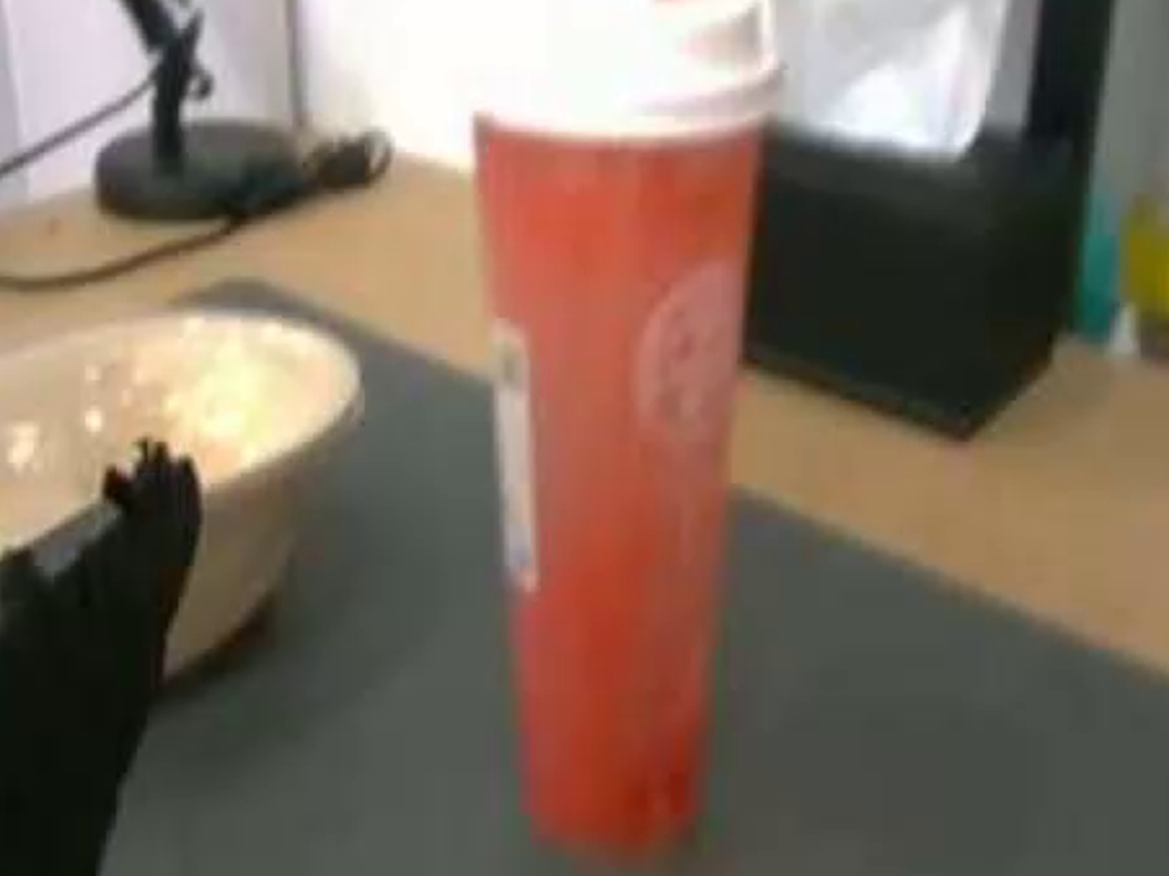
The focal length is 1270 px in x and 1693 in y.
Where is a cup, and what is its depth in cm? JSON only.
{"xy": [616, 146], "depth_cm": 29.9}
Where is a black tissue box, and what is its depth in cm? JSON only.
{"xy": [911, 280], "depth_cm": 61.7}
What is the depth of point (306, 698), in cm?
43.9
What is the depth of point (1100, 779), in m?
0.414
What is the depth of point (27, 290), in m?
0.751
